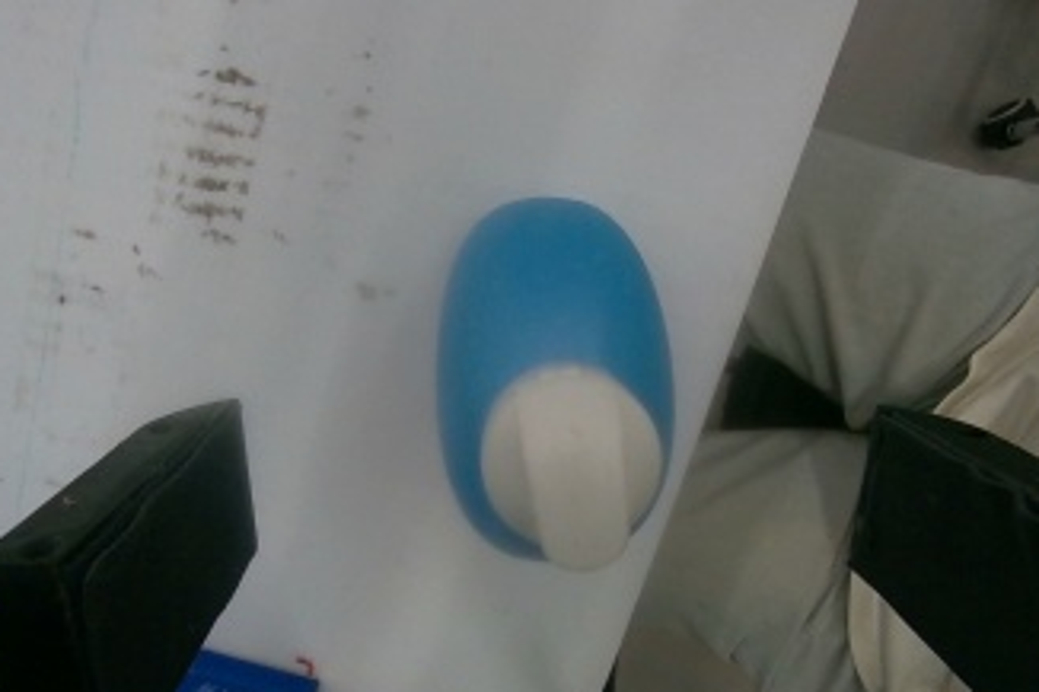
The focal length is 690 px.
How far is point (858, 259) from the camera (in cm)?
42.1
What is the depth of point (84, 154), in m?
0.294
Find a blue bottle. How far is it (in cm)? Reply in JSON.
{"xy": [552, 342], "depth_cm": 13.7}
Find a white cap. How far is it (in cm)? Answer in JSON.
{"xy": [572, 454], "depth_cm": 11.7}
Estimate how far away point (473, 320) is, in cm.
14.8
